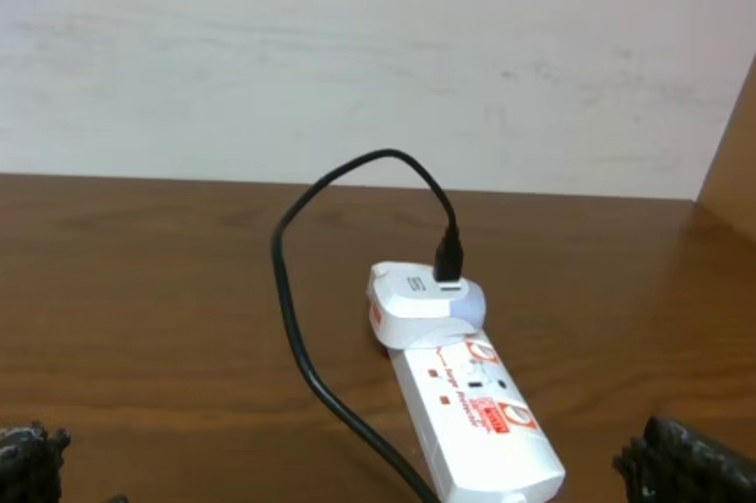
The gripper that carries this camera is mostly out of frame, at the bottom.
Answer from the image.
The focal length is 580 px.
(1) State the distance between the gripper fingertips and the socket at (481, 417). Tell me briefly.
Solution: About 23.3 centimetres straight-line.
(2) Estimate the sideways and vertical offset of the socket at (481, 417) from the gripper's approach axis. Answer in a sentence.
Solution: The gripper should go 7.9 centimetres right and 13.0 centimetres down.
